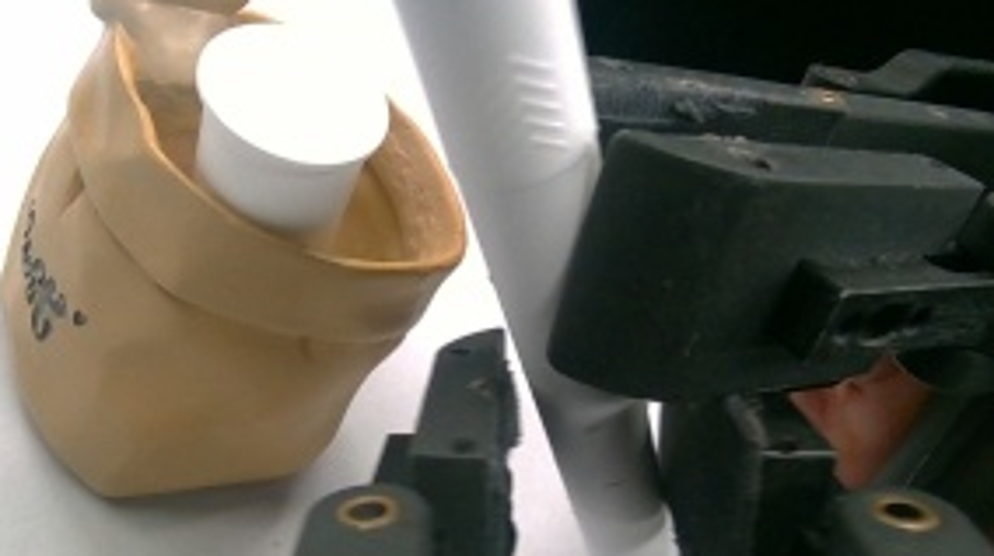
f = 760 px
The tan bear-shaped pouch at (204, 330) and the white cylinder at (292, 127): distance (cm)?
4 cm

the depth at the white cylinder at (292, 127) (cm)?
11 cm

